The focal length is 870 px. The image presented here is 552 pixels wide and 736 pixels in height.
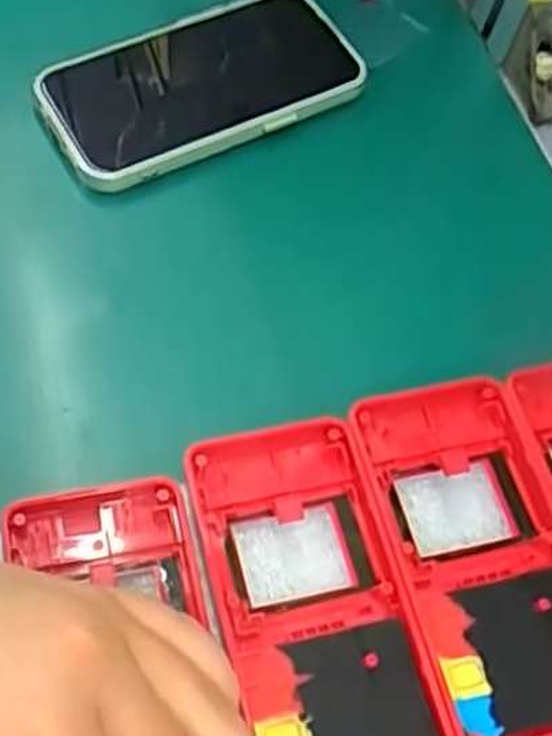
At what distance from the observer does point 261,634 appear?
285 millimetres

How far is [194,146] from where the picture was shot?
393 millimetres

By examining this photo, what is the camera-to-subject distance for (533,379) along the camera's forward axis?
34.0 centimetres

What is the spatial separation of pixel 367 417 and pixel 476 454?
44mm

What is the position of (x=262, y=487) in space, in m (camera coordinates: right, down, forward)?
(-0.005, 0.042, 0.309)

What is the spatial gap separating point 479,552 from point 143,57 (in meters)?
0.39

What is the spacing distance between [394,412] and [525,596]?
7.7cm

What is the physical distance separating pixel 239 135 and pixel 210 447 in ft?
0.55

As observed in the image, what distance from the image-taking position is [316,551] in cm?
31.0

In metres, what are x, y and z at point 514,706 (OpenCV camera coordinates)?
(0.075, 0.108, 0.286)

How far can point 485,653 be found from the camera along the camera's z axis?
11.53 inches

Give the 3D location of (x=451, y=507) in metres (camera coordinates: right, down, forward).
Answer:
(0.062, 0.050, 0.322)

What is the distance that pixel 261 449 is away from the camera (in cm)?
31.0

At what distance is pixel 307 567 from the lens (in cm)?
30.6

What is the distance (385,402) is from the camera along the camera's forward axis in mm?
327

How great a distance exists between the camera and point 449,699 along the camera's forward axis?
28.0 cm

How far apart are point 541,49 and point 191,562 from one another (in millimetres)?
315
